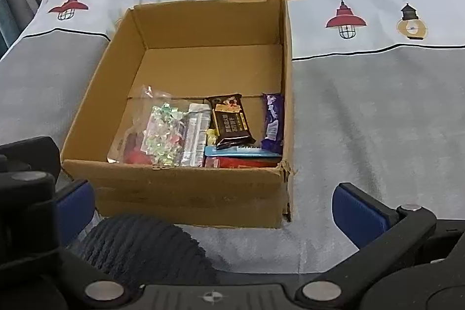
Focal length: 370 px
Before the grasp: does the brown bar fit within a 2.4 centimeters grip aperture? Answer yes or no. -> no
